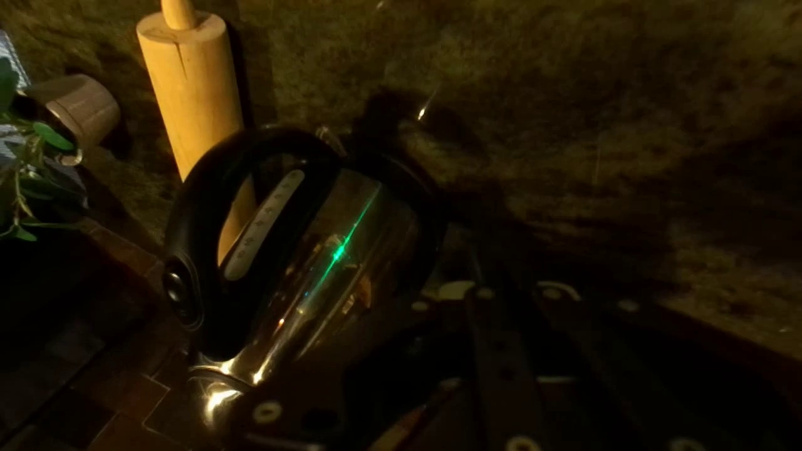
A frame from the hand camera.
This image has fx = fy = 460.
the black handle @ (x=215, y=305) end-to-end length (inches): 5.3
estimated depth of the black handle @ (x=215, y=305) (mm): 260
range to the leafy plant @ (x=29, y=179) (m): 0.451
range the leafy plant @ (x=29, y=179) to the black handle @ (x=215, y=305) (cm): 33.6
